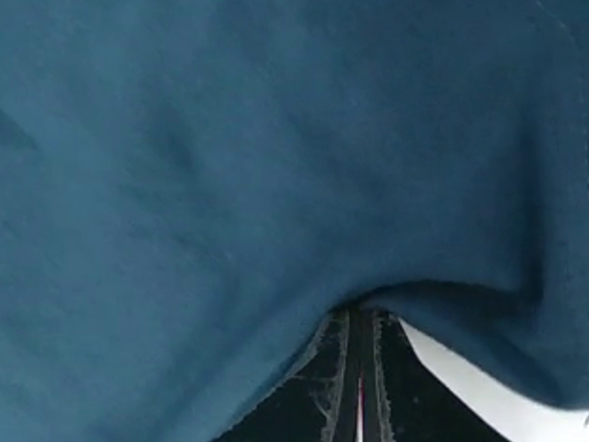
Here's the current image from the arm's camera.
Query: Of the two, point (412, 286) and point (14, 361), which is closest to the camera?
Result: Point (412, 286)
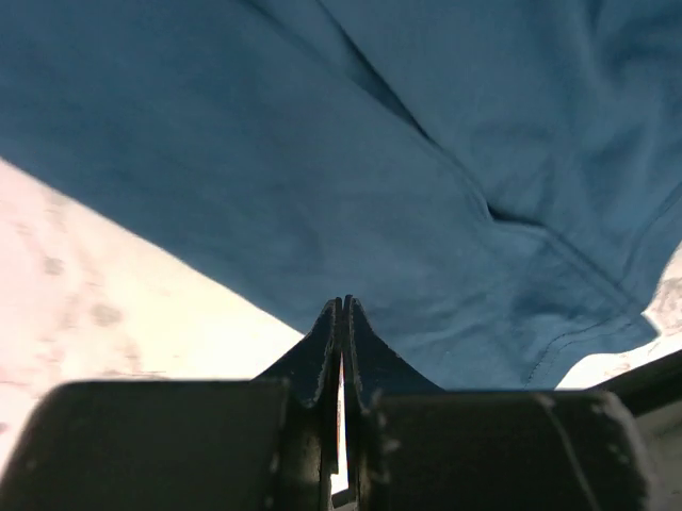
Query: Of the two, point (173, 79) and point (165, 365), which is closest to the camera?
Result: Point (173, 79)
